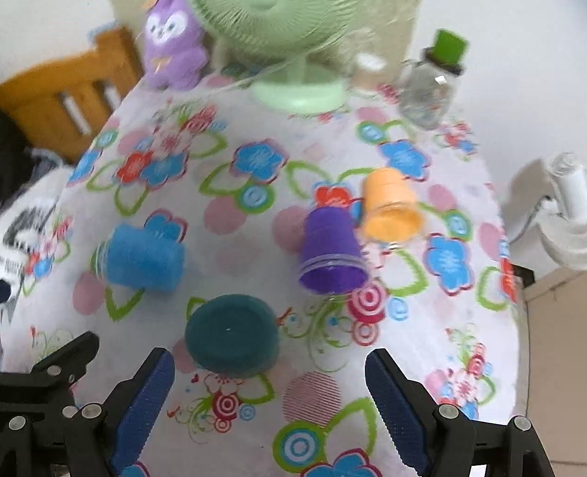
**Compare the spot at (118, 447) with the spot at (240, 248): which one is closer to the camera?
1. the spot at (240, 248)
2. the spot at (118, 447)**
2

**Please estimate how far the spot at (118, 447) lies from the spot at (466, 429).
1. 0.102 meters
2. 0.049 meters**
1

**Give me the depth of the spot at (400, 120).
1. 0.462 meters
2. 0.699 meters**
1

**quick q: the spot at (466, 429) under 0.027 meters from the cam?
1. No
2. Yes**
1

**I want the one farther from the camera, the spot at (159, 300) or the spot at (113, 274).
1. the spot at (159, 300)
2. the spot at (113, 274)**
1

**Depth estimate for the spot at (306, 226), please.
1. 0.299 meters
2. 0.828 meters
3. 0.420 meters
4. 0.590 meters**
1

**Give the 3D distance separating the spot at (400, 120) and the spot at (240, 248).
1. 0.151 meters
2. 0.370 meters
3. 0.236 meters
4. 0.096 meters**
2

